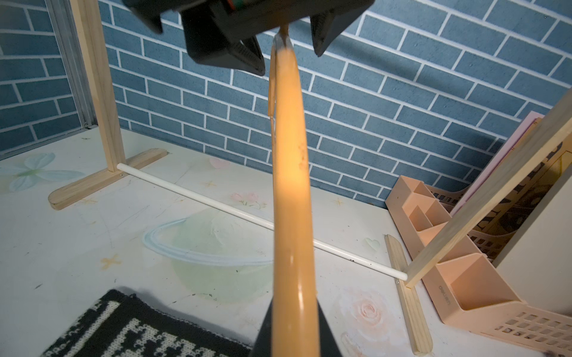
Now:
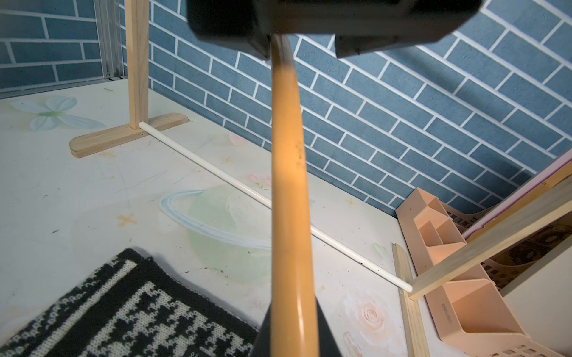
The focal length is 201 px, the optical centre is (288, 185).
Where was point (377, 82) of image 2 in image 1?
[340, 83]
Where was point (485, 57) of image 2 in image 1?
[435, 42]
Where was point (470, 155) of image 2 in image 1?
[444, 135]
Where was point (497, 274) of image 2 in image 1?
[492, 246]
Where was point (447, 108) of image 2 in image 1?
[412, 95]
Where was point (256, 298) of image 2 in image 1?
[247, 315]
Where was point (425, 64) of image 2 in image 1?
[381, 58]
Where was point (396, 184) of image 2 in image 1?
[380, 176]
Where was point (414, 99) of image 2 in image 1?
[378, 92]
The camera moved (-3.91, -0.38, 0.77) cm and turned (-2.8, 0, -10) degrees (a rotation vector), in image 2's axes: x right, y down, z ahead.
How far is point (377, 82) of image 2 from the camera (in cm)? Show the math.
Same point in image 1: (340, 83)
Lens distortion: small, but non-square pixels can throw off triangulation
Depth ~ 45.6 cm
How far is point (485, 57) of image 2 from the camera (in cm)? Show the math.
Same point in image 1: (435, 42)
Lens distortion: small, but non-square pixels can throw off triangulation
Depth ~ 39.7 cm
